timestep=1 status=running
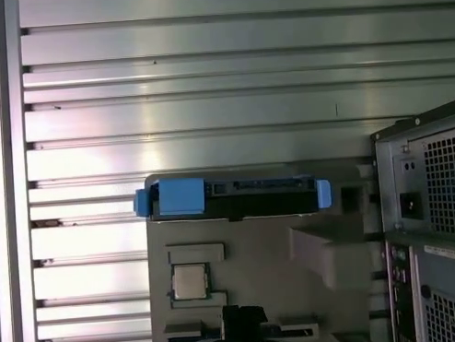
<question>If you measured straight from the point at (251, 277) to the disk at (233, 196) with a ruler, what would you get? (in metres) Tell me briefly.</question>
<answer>~0.170 meters</answer>
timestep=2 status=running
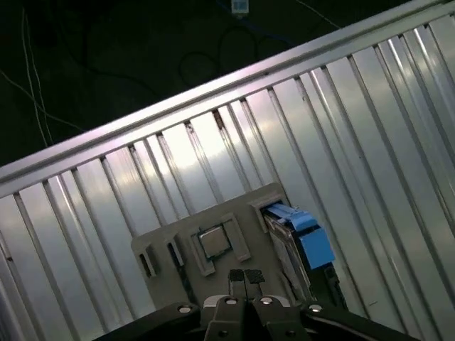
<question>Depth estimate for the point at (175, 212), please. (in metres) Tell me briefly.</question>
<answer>Looks like 0.371 meters.</answer>
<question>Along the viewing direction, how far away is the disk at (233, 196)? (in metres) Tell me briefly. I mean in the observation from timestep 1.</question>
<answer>0.219 meters from the camera.</answer>
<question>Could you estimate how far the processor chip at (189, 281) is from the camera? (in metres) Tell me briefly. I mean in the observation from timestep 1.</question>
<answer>Somewhere near 0.349 meters.</answer>
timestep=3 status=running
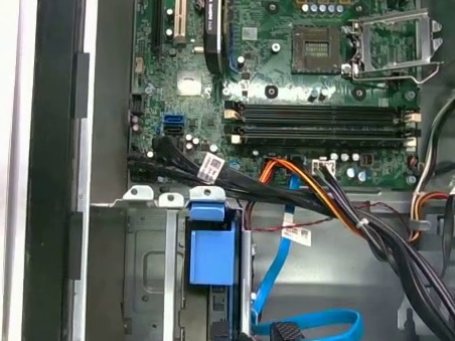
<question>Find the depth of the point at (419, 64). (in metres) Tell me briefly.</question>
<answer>Depth: 0.320 meters.</answer>
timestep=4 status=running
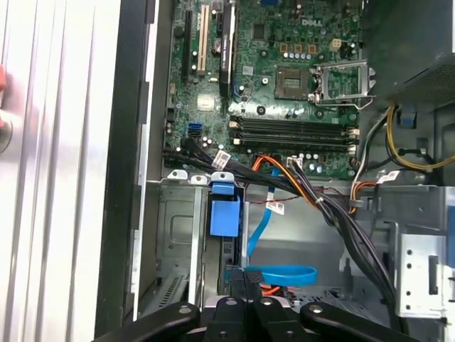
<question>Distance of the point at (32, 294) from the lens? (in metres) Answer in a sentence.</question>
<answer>The camera is 0.362 meters from the point at (32, 294).</answer>
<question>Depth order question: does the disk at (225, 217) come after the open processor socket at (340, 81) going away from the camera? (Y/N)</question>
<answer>N</answer>
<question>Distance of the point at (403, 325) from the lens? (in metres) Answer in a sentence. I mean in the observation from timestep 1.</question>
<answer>It's roughly 0.340 meters from the lens.</answer>
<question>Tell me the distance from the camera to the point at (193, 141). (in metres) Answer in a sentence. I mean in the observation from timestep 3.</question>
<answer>I'd estimate 0.331 meters.</answer>
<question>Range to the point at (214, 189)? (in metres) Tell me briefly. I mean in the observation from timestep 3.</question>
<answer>0.196 meters or so.</answer>
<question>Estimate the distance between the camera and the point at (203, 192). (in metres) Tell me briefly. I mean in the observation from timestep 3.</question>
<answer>Maybe 0.197 meters.</answer>
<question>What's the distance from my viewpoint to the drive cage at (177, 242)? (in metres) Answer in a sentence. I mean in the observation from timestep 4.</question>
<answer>Its depth is about 0.363 meters.</answer>
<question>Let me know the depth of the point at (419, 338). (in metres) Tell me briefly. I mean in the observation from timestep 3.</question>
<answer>Close to 0.324 meters.</answer>
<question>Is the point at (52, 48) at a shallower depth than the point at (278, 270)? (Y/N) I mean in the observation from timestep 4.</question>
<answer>N</answer>
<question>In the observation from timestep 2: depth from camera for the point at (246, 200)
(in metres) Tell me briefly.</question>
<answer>About 0.364 meters from the camera.</answer>
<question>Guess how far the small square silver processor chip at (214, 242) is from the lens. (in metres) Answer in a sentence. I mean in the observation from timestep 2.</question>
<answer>The depth is 0.352 meters.</answer>
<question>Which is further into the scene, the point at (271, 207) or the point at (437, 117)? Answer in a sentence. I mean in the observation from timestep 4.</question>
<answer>The point at (437, 117) is farther.</answer>
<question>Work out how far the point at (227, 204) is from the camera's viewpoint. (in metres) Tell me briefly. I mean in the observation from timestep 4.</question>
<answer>0.213 meters or so.</answer>
